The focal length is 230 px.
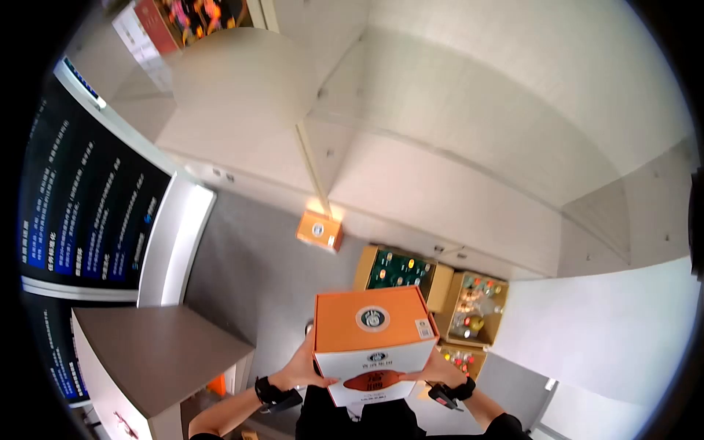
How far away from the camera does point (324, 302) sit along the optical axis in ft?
1.101

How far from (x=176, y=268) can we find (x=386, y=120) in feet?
5.037

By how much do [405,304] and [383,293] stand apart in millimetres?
41

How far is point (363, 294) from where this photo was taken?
35.2 cm

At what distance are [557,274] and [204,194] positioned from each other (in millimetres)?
2100

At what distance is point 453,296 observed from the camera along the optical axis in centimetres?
109.5

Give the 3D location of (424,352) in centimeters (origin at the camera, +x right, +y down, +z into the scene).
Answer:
(9.0, 18.9, 28.6)

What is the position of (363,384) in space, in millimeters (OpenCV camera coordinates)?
(0, 276, 319)

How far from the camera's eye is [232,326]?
3.692ft

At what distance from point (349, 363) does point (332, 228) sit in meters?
0.741

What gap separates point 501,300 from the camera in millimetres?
1061

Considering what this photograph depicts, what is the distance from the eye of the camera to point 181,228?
1.171 metres

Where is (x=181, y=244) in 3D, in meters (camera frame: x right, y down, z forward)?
(-1.224, 0.137, 1.144)

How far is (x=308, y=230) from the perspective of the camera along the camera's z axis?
965 millimetres

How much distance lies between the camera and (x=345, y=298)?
34.3 centimetres

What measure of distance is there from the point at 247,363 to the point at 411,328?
1.164m

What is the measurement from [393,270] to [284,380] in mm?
841

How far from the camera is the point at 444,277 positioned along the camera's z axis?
1109mm
